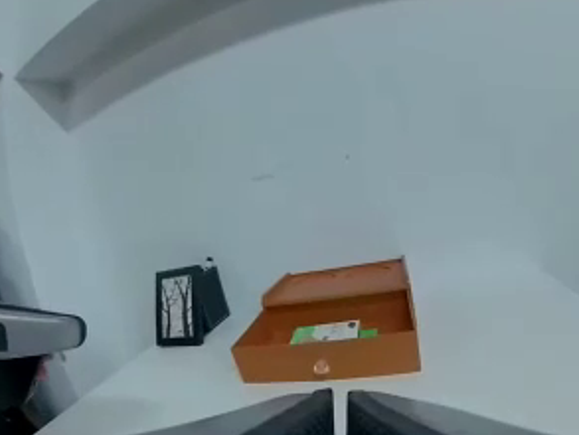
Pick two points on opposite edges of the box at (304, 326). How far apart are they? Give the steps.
Physical size ~ 27.9 cm
Endpoints: (243, 333), (414, 314)
Size in pixels = sqrt((414 - 243)**2 + (333 - 314)**2) = 172 px
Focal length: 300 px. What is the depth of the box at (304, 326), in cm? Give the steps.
Distance = focal length * physical size / size in pixels = 300 * 27.9 / 172 = 48.7 cm
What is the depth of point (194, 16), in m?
0.577
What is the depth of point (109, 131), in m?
0.668
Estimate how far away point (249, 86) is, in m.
0.589
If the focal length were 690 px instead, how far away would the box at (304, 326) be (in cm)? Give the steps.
Distance = focal length * physical size / size in pixels = 690 * 27.9 / 172 = 111.9 cm
